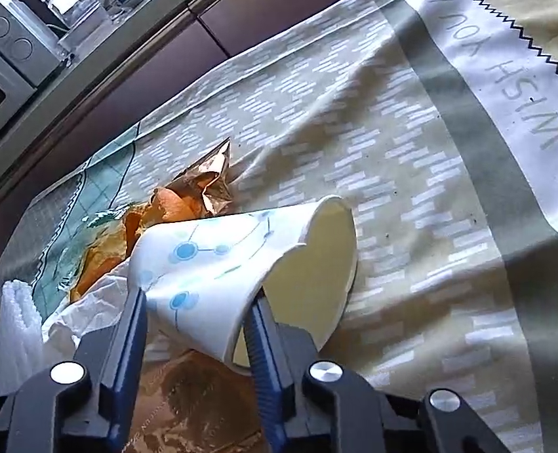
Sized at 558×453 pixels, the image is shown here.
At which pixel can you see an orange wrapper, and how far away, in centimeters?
[117, 244], 25.5 centimeters

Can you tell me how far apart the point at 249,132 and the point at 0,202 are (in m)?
0.598

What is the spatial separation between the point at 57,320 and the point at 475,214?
0.212 meters

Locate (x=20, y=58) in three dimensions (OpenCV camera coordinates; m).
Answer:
(-0.536, -0.361, 0.669)

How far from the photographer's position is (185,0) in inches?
23.39

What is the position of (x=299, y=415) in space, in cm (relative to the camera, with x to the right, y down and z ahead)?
(0.6, 3.9, 7.6)

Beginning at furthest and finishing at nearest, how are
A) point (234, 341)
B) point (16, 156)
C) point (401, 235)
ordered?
1. point (16, 156)
2. point (401, 235)
3. point (234, 341)

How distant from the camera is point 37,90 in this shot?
2.444 feet

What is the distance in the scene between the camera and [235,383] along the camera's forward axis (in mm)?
145

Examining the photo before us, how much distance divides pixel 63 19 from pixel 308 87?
99.3 cm

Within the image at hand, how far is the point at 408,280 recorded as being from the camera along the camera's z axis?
0.480 ft

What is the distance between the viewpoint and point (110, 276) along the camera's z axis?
8.60 inches

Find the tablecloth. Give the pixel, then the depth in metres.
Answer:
(484, 205), 0.148 metres

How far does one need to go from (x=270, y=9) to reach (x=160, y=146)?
17.80 inches

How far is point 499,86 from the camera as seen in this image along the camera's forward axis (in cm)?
17.5

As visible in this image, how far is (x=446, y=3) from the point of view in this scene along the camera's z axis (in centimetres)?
23.5

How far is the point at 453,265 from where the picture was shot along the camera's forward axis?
0.136 metres

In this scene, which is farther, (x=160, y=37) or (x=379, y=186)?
(x=160, y=37)

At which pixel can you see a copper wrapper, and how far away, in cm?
(182, 441), 13.7 cm

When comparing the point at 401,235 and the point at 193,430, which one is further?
the point at 401,235

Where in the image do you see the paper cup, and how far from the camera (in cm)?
[254, 264], 12.8 cm
